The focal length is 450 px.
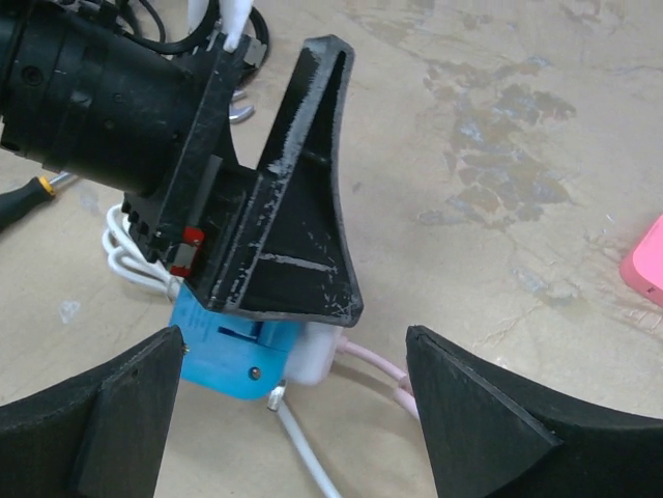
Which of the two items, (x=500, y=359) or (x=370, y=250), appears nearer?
(x=500, y=359)

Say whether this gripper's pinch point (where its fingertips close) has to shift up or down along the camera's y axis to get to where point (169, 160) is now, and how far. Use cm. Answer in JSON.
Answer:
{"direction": "up", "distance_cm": 6.1}

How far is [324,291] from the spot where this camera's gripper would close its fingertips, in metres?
0.044

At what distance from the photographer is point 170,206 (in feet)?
0.525

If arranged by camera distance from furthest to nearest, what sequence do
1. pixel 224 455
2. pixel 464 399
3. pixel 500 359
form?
pixel 500 359 > pixel 224 455 > pixel 464 399

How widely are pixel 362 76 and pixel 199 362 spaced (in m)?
0.305

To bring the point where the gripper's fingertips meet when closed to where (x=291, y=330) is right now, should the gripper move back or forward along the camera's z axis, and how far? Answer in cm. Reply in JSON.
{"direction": "forward", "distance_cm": 5.2}

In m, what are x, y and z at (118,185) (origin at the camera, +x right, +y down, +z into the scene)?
(-0.082, -0.025, 0.168)

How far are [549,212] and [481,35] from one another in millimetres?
188

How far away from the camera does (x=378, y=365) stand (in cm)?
28.9

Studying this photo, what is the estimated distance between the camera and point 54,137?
0.475 feet

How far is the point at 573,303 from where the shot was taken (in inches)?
12.31

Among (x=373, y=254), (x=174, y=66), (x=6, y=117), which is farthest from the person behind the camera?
(x=373, y=254)

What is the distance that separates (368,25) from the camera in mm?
433

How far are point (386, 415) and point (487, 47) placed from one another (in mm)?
334

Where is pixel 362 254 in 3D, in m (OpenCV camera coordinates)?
(0.021, 0.004, 0.330)

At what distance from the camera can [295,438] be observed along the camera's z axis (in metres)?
0.272

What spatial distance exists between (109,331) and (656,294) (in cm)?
37.0

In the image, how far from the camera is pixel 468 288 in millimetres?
318

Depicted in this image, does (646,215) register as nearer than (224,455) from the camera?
No

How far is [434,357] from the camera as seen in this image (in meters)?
0.122

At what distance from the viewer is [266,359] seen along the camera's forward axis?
19.7cm

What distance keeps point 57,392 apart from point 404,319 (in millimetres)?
246

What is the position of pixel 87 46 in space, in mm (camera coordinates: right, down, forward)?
(-81, -67, 143)

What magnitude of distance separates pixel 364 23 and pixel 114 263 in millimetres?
317

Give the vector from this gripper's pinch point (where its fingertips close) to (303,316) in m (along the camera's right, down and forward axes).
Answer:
(0.000, -0.001, 0.035)

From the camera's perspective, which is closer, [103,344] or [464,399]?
[464,399]
